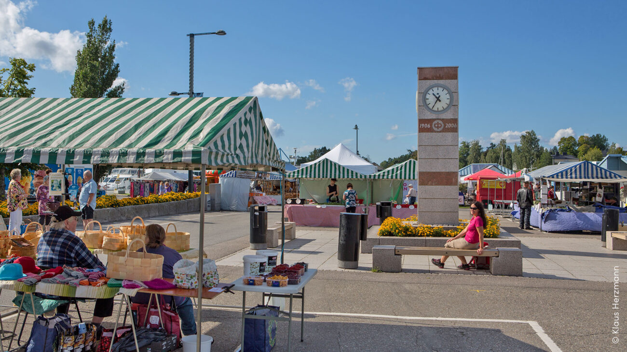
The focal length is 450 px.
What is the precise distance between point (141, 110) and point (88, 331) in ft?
9.43

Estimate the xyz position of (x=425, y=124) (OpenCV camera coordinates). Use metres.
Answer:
(3.04, -1.39, 12.11)

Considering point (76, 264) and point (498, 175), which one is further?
point (498, 175)

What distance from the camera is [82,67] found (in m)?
25.0

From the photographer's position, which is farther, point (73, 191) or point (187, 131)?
point (73, 191)

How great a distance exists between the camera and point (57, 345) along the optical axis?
14.2 ft

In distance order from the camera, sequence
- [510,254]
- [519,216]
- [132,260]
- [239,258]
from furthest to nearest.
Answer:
1. [519,216]
2. [239,258]
3. [510,254]
4. [132,260]

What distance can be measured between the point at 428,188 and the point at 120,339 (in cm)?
909

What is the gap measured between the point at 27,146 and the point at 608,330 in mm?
7380

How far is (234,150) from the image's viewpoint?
5316 millimetres

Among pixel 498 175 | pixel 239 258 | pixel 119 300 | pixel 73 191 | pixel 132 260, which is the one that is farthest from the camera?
pixel 498 175

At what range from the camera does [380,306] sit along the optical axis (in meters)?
6.56

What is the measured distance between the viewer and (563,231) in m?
16.1

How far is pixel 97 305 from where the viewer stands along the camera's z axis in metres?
4.82

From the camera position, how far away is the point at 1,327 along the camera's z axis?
4910mm

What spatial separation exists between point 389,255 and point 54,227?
6.11 meters

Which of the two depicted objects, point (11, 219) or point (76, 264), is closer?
point (76, 264)

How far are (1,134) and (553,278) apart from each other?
368 inches

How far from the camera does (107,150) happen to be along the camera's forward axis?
4.85 meters

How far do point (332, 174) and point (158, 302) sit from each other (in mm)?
15260

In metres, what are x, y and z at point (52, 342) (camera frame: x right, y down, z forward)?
(-2.52, 1.61, 4.31)

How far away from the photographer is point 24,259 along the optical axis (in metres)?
4.81

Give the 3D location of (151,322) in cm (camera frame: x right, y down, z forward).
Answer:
(-168, 153, 464)
